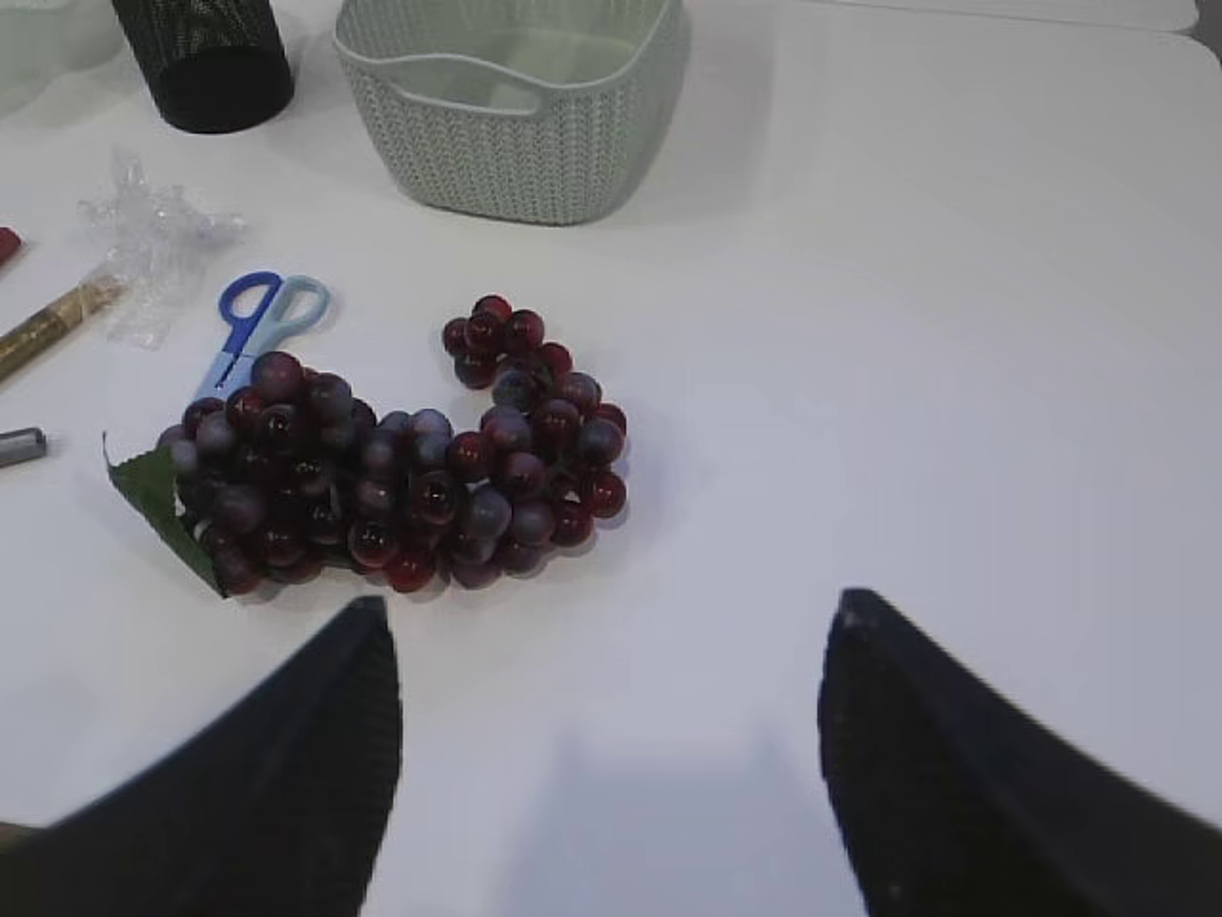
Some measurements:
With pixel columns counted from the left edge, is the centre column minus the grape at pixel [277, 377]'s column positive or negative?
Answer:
positive
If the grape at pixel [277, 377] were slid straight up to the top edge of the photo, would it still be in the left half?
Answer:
yes
